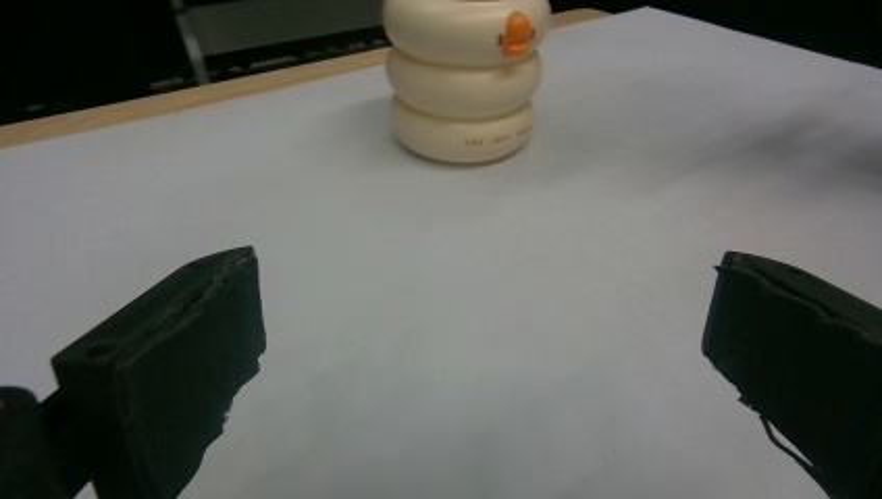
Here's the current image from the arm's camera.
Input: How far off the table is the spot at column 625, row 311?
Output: 0.0 cm
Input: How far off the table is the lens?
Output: 16.2 cm
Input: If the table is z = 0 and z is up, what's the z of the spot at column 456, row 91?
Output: 5.3 cm
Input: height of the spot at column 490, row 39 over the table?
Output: 8.3 cm
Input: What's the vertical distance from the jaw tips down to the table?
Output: 8.1 cm
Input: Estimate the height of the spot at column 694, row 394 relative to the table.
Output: 0.0 cm
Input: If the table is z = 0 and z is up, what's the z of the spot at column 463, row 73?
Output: 6.2 cm
